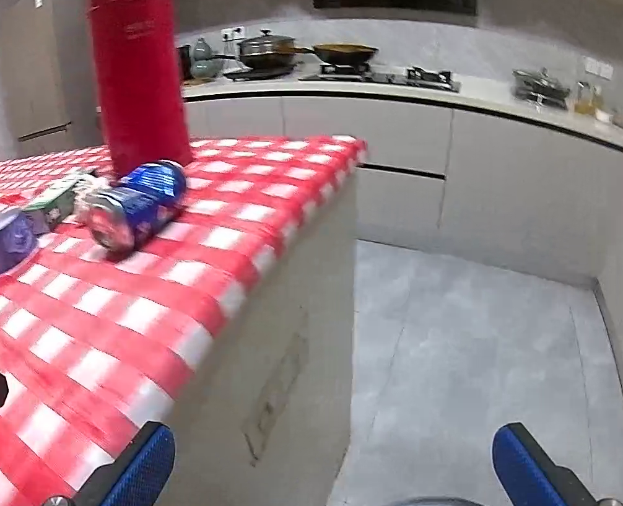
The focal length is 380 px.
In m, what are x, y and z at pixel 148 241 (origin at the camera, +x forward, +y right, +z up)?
(0.354, -0.161, 0.016)

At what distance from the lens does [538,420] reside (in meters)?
1.02

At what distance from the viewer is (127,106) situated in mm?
452

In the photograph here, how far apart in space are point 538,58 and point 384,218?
48.92 inches

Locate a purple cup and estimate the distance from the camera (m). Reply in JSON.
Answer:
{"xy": [8, 242], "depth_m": 0.336}

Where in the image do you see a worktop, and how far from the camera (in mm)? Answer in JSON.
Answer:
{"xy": [514, 106], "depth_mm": 1347}

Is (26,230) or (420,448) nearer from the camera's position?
(26,230)

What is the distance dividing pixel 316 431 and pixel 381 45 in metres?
1.97

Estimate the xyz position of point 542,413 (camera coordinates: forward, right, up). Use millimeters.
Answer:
(1038, 793, -520)

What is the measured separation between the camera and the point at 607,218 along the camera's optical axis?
4.418 ft

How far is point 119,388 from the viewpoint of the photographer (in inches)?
8.01

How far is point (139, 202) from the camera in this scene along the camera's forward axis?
0.33 m

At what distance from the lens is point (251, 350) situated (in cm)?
34.4

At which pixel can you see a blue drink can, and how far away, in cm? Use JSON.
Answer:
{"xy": [136, 204], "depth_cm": 32.6}

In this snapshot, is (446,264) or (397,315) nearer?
(397,315)

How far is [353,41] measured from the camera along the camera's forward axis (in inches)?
75.37

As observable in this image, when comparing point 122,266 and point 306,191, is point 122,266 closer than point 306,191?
Yes

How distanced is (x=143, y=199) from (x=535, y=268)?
1.81 m

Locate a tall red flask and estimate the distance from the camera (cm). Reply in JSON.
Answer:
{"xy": [136, 56], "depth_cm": 42.0}

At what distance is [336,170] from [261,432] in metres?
0.34

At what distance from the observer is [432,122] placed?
149.2 centimetres
